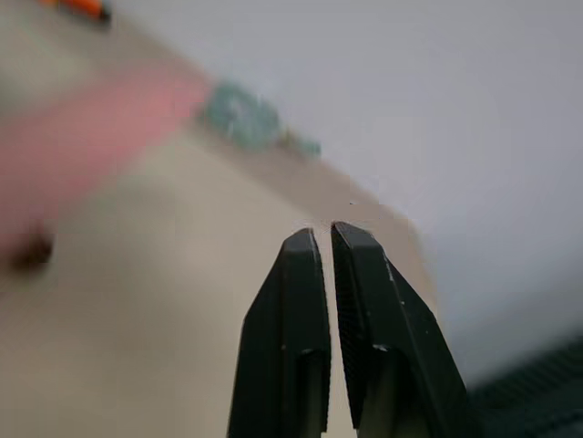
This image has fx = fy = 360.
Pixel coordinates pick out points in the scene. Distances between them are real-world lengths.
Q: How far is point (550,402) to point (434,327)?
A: 99.1 centimetres
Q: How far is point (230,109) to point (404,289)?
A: 51.2 centimetres
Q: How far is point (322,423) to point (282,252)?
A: 3.4 centimetres
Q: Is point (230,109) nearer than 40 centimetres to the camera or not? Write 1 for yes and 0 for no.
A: 0
